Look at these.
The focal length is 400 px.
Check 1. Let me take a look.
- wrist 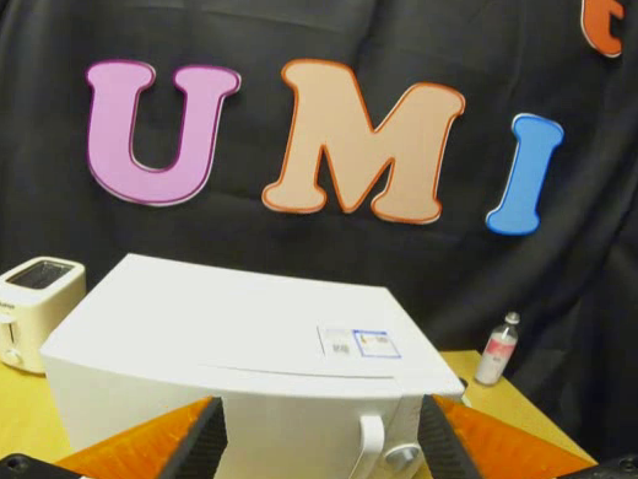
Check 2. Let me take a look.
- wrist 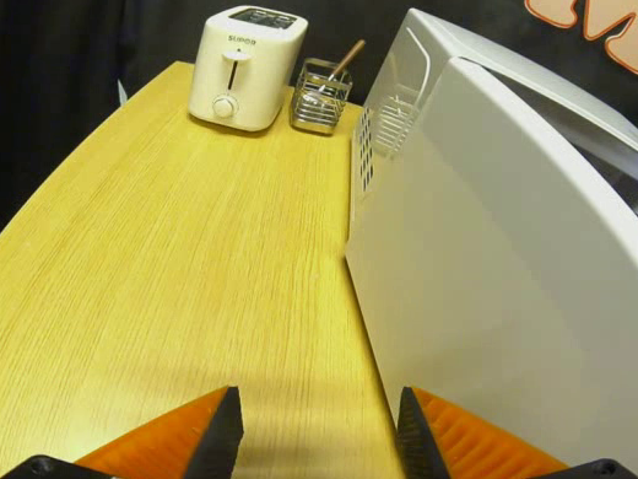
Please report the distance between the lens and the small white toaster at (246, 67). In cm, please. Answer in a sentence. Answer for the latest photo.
The small white toaster at (246, 67) sits about 44.3cm away.
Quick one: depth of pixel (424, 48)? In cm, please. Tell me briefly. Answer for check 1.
Depth: 66.0cm.
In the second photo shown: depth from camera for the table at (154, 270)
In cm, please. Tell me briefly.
32.3cm or so.
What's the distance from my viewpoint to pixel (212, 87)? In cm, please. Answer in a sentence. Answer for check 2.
That's 46.7cm.
